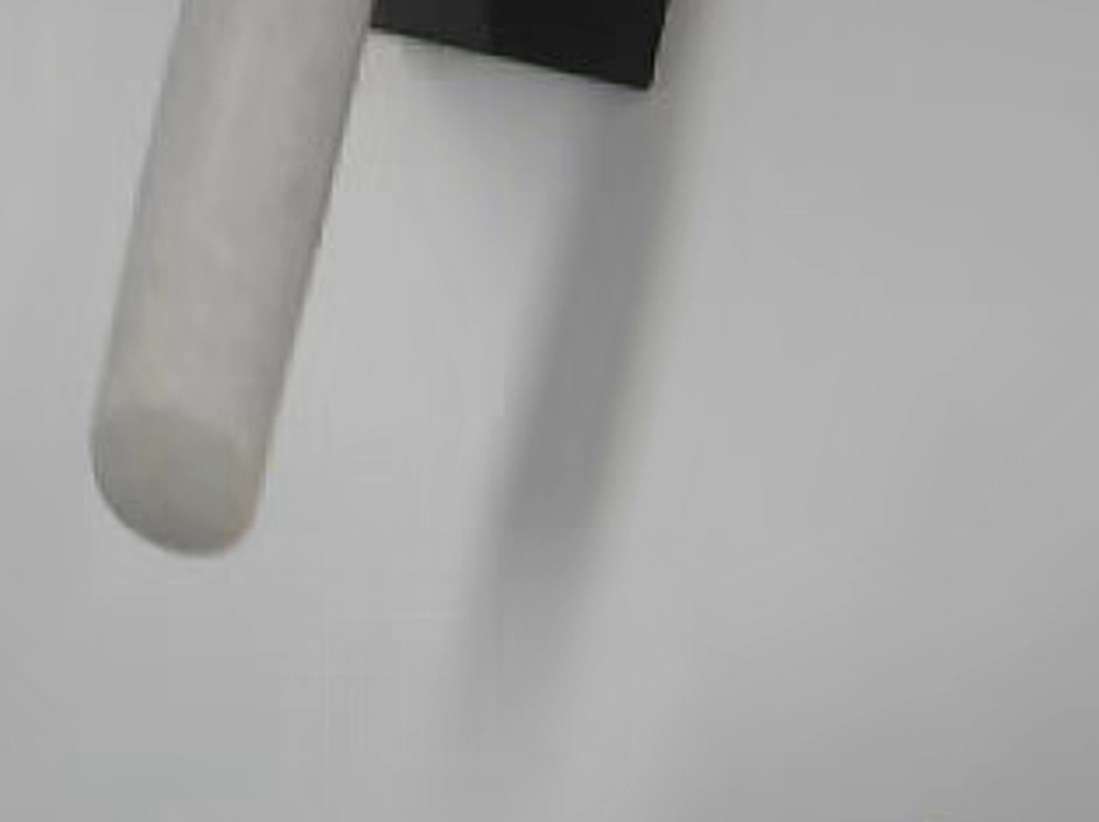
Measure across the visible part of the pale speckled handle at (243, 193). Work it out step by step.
Real size ≈ 1.8 cm
Edges: (145, 171), (322, 211)
Apparent size = √((322 − 145)² + (211 − 171)²) = 181 px
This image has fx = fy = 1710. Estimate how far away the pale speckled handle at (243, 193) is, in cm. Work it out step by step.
Distance from the camera = focal length × real size / apparent size = 1710 × 1.8 / 181 = 17.0 cm
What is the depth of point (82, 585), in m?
0.329
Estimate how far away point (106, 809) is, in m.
0.334
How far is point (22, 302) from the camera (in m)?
0.323
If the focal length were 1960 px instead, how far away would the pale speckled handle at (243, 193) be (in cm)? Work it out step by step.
Distance from the camera = focal length × real size / apparent size = 1960 × 1.8 / 181 = 19.5 cm
